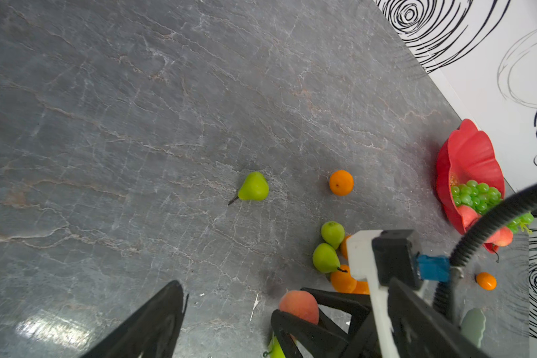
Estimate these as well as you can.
(1) What's the camera's distance to the small orange at pixel 341,180 (centimetres)? Format: JSON
Solution: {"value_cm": 29.7}
(2) Does the pear at pixel 326,262 surpass 7 cm in width? Format: JSON
Solution: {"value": false}
(3) I'm wondering whether the small orange at pixel 341,180 is less wide than 1.7 cm. Format: JSON
Solution: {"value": false}
(4) Compare the red fruit bowl with the pear at pixel 326,262: which one is closer to the camera? Format: JSON
Solution: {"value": "pear"}
